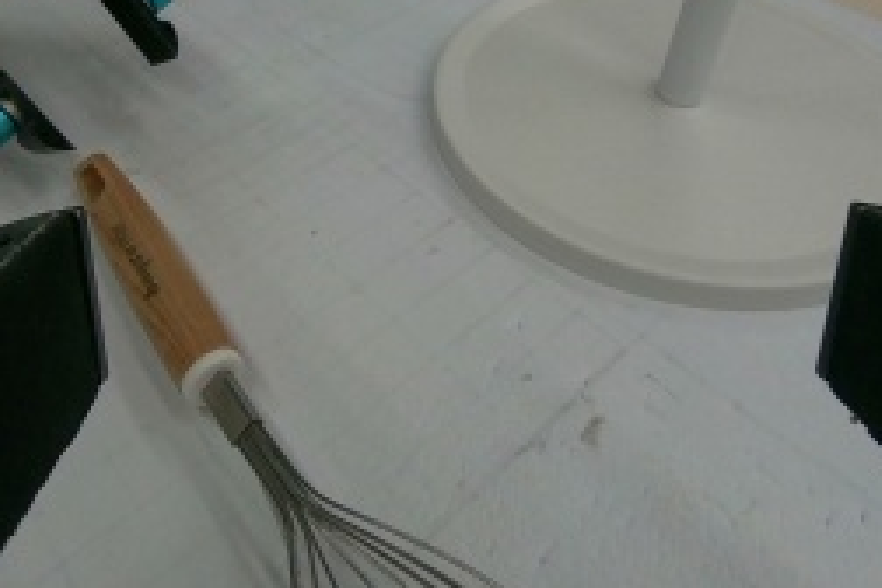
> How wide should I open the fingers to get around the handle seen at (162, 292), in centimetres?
Probably around 2.2 centimetres.
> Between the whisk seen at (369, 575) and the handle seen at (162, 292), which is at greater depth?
The handle is deeper.
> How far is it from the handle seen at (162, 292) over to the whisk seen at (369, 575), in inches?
That's roughly 3.9 inches.
